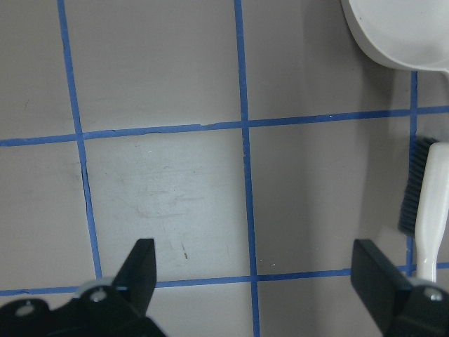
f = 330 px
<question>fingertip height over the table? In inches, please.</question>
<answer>12.6 inches.</answer>
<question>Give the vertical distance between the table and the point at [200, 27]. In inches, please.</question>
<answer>0.0 inches.</answer>
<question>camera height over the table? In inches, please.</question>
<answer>18.5 inches.</answer>
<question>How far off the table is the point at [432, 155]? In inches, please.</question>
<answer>2.1 inches.</answer>
